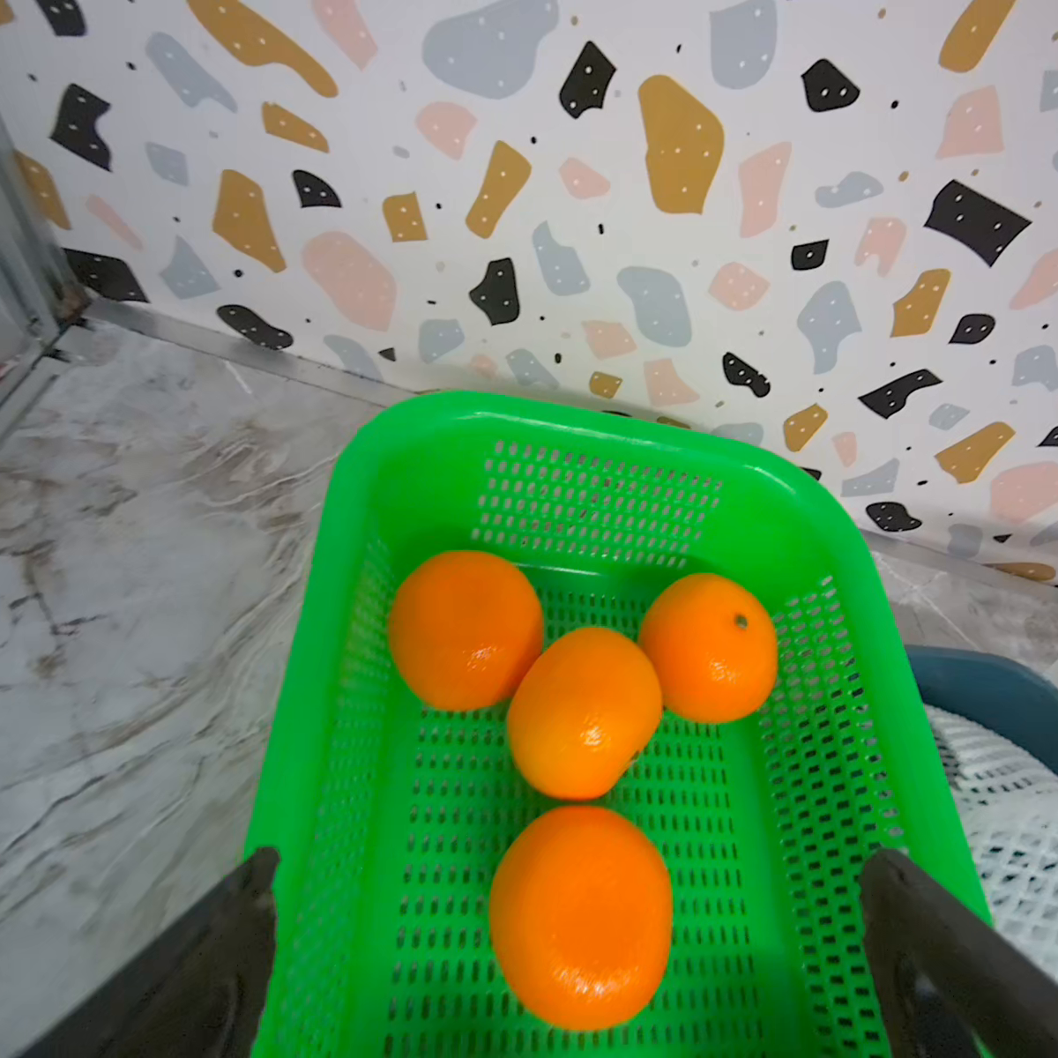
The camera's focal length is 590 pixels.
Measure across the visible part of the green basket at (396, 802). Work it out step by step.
Real span ≈ 25.6 cm
Edges: (274, 725), (927, 723)
Span in the image = √((927 - 274)² + (725 - 723)²) = 653 px
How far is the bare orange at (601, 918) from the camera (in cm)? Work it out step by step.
Real span ≈ 7.0 cm
Edges: (489, 918), (672, 918)
Span in the image = 672 - 489 = 183 px
Depth = focal length · real span / span in the image = 590 · 7.0 / 183 = 22.6 cm
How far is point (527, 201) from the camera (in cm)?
31.4
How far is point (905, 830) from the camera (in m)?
0.237
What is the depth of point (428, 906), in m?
0.258
